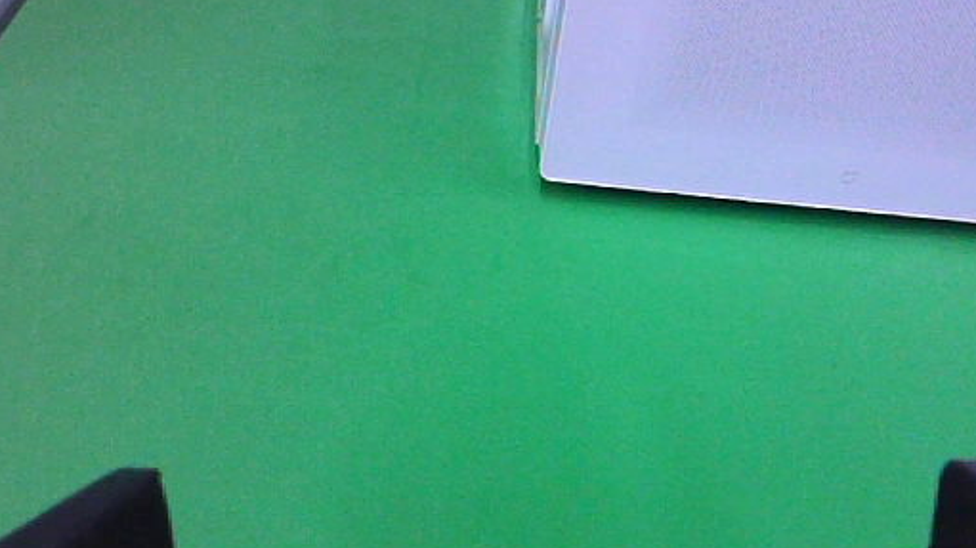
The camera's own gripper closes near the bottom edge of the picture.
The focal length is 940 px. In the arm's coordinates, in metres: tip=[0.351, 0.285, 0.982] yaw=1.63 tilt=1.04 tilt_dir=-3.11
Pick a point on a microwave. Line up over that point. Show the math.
Microwave: at (869, 44)
Going straight down, the gripper lands: below the picture
Offset right in the picture ≈ 0.165 m
Offset up in the picture ≈ 0.331 m
Picture right, in the arm's axes = (cos(yaw), sin(yaw)) = (cos(1.63), sin(1.63)) = (-0.059, 0.998)
Picture up, in the arm's axes = (-sin(yaw), cos(yaw)) = (-0.998, -0.059)
Move = offset right × picture right + offset up × picture up = 0.165 × (-0.059, 0.998) + 0.331 × (-0.998, -0.059) = (-0.340, 0.145) m
Target = tip + move = (0.351, 0.285) + (-0.340, 0.145) = (0.011, 0.430) m
Distance to move = √((-0.340)² + 0.145²) = 0.370 m
Lined up before the move (within 0.02 m)? 0.370 ≥ 0.02, so no
